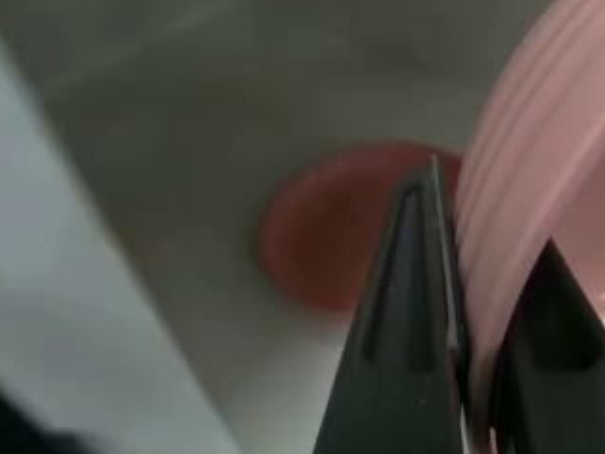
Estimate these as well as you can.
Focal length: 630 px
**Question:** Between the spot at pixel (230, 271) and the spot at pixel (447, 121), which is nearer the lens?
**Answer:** The spot at pixel (230, 271).

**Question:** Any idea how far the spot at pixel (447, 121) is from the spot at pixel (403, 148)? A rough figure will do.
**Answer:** 7 cm.

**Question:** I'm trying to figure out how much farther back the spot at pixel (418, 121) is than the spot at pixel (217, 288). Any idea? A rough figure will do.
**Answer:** 11 cm.

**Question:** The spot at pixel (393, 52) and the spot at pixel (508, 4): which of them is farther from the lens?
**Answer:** The spot at pixel (393, 52).

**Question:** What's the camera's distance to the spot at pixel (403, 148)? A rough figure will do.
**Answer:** 50 cm.

